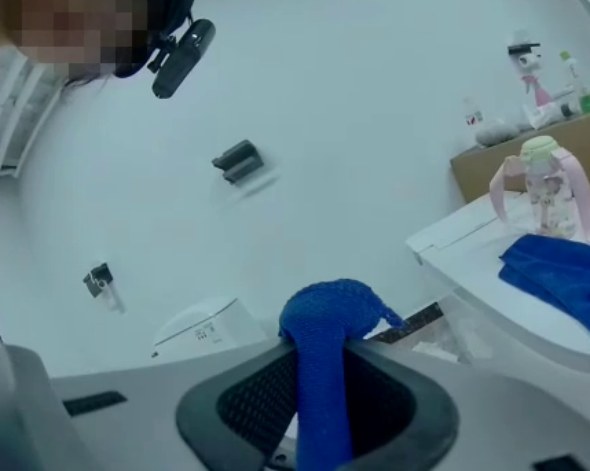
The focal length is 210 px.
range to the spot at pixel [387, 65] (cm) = 72.5
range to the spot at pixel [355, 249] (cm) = 85.2
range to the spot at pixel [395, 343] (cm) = 86.3
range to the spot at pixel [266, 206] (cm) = 88.1
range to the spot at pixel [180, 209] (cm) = 94.0
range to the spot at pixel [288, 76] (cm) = 79.5
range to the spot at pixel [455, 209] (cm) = 76.2
